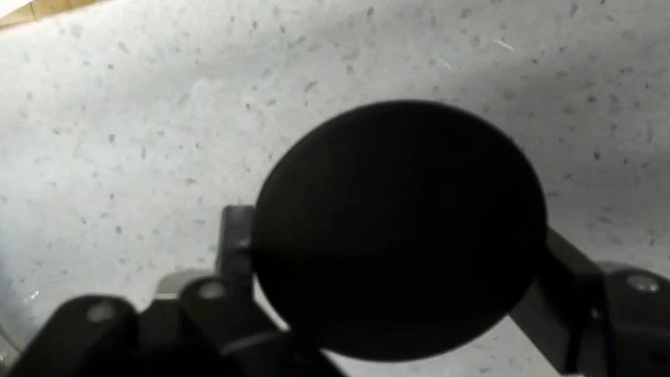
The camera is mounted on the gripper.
closest to lens, the spot at pixel (480, 145) or the spot at pixel (264, 143) = The spot at pixel (480, 145)
distance from camera to the spot at pixel (225, 339) = 0.103m
distance from camera to the spot at pixel (222, 344) = 0.102m
the spot at pixel (222, 344) → the spot at pixel (264, 143) length = 0.123m
the spot at pixel (147, 53) depth from viewpoint = 0.207m
the spot at pixel (0, 56) camera distance = 0.204m
